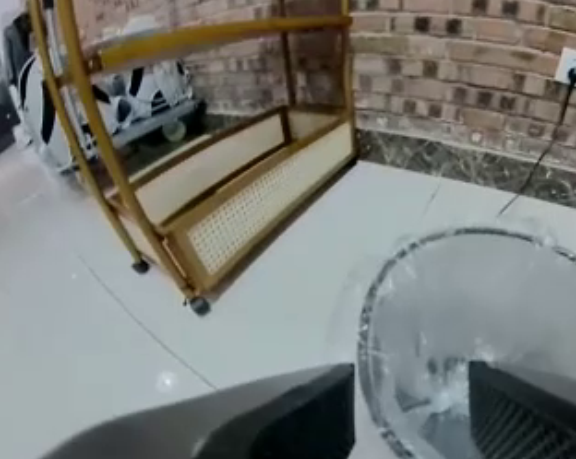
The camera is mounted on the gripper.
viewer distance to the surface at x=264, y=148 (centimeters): 96.1
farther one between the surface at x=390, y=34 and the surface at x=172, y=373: surface at x=390, y=34
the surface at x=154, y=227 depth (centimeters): 47.2
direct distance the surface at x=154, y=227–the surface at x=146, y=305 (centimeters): 25.0
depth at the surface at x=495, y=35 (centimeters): 45.9
